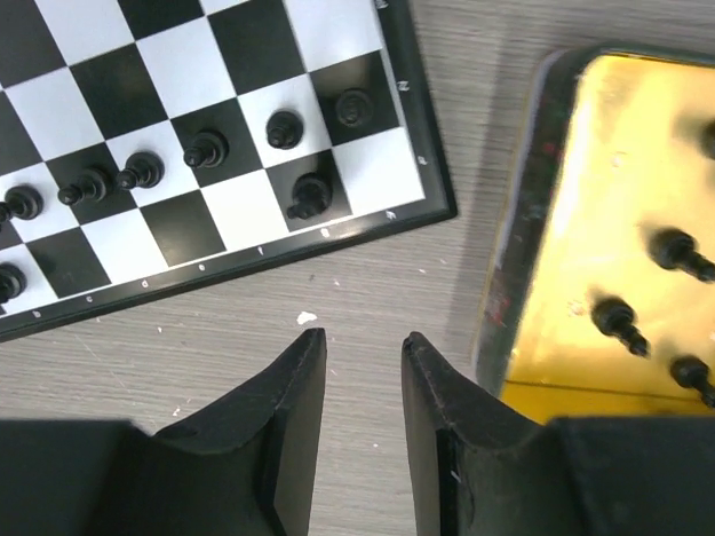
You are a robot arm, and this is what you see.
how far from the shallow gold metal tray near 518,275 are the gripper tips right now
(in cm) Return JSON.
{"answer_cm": 9.0}
